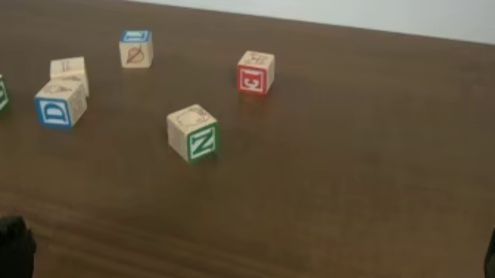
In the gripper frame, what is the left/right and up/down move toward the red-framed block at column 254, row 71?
0.5 cm left / 12.3 cm down

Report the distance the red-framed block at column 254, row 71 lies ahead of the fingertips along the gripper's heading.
34.8 cm

